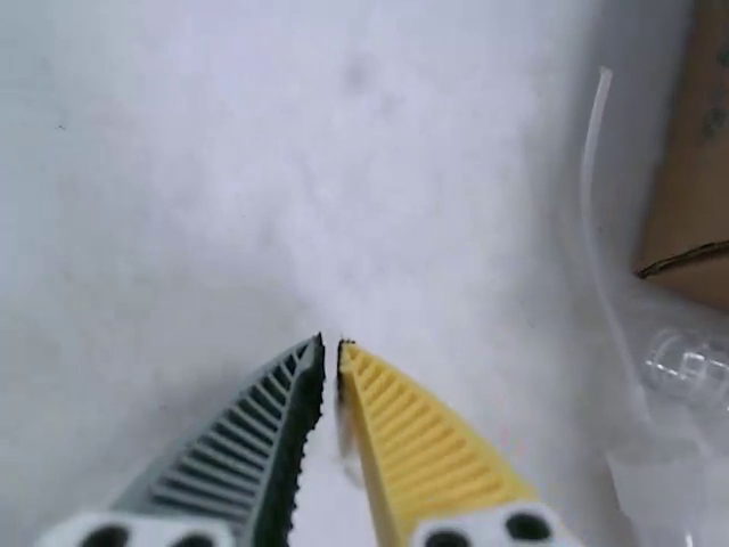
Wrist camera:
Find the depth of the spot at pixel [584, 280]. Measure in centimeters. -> Roughly 15.7 centimeters
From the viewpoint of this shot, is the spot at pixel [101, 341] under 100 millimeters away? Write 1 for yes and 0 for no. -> 0
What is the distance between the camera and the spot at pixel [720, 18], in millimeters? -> Roughly 152 millimeters
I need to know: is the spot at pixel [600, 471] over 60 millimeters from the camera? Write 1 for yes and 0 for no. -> 1
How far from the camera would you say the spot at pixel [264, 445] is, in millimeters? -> Roughly 95 millimeters
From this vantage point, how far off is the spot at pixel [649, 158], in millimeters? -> Roughly 164 millimeters
